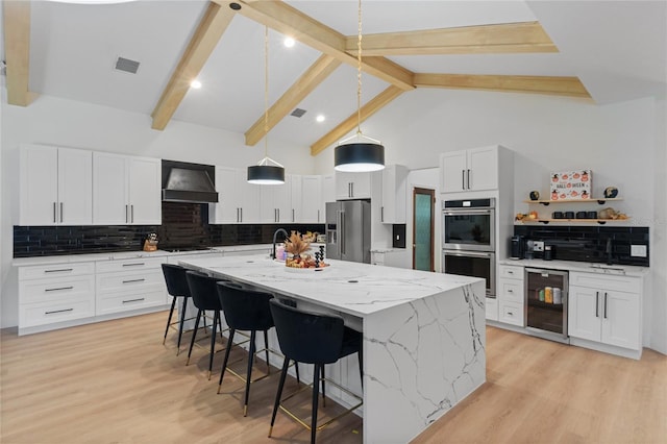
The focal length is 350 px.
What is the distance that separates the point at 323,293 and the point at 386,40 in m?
3.26

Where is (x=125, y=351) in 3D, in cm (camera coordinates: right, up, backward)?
(-220, -137, -374)

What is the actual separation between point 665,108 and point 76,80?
22.7 feet

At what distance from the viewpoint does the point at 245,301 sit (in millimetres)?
2637

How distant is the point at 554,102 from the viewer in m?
4.51

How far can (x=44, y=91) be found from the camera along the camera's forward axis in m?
4.69

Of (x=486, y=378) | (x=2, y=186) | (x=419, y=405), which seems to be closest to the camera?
(x=419, y=405)

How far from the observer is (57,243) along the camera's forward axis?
4.89 meters

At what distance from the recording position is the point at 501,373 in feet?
10.7

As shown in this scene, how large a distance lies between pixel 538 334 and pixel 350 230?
3.17 metres

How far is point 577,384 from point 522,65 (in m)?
3.42

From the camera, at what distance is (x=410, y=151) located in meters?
6.12

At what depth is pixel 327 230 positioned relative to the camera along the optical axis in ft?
21.8

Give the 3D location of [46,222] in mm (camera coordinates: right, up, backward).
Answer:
(-3659, -7, -4508)

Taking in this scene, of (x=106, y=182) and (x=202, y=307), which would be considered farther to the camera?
(x=106, y=182)

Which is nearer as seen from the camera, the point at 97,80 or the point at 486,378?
the point at 486,378

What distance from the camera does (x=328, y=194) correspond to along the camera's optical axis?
7234 mm

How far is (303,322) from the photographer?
83.1 inches

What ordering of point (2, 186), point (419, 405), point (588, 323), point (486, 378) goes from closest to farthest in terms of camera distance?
1. point (419, 405)
2. point (486, 378)
3. point (588, 323)
4. point (2, 186)

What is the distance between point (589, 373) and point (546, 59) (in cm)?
322

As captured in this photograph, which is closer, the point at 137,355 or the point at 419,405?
the point at 419,405

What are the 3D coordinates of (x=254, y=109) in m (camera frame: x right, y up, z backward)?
(-1.38, 1.96, -6.20)

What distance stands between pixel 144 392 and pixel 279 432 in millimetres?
1299
